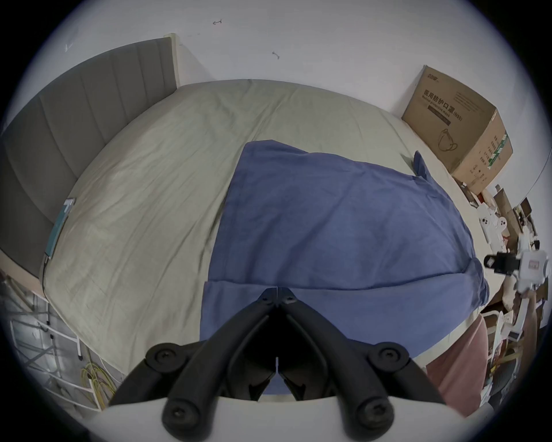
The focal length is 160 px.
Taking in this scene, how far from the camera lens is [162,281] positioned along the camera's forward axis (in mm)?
159

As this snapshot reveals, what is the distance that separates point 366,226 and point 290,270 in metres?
0.126

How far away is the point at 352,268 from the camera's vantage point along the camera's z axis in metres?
0.174

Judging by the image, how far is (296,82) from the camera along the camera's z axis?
2.321ft

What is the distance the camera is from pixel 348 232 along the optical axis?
0.201 m

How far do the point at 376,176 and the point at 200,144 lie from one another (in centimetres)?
35.8

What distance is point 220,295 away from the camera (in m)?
0.146

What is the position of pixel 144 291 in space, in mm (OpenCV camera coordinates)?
(-164, 87, 147)

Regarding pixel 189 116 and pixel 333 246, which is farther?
pixel 189 116

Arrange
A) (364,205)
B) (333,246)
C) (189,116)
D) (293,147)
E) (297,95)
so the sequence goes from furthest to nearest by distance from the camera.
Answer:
(297,95), (189,116), (293,147), (364,205), (333,246)

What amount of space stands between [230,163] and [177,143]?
157 millimetres

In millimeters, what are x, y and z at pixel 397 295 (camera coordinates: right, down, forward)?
(149, 92, 153)

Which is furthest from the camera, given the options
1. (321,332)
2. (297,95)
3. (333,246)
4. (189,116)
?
(297,95)

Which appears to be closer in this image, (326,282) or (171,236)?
(326,282)

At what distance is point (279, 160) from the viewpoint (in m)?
0.258

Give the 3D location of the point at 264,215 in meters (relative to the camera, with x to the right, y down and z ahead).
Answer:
(-0.015, -0.007, 0.199)

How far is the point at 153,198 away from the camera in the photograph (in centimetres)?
21.7

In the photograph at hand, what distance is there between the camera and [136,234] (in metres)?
0.182

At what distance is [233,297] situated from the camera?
14.5 centimetres

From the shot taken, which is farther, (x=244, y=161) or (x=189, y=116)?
(x=189, y=116)

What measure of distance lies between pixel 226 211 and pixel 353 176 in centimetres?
21.8

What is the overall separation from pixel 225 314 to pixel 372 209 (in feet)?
0.793

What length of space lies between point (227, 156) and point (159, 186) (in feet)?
0.438
